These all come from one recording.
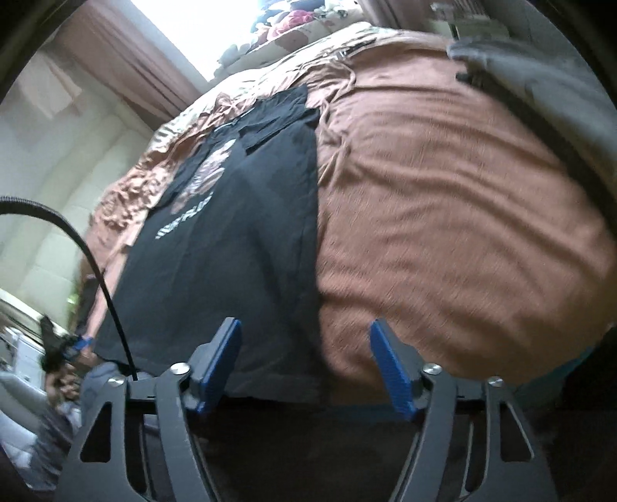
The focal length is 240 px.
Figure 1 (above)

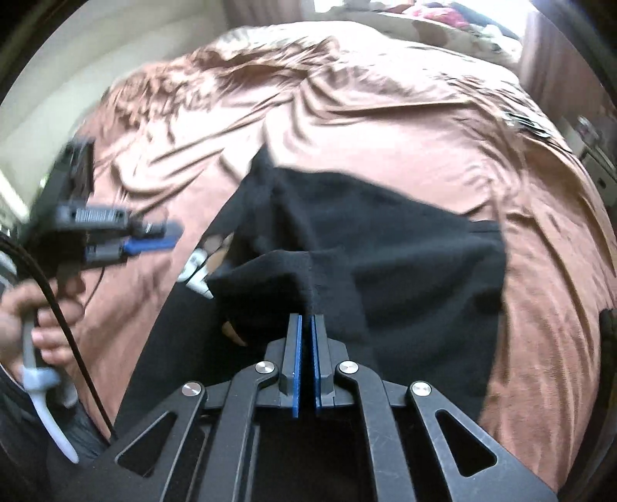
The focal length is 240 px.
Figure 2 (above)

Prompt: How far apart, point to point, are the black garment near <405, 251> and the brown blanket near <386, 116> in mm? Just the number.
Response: 286

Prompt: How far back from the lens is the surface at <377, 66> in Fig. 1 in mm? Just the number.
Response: 384

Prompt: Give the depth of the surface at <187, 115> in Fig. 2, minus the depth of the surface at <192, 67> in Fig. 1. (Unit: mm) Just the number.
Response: -690

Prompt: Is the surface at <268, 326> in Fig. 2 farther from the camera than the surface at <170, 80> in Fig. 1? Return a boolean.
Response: False

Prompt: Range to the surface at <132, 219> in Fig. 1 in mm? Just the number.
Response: 794

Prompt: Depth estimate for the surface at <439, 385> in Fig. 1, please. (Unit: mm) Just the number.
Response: 63

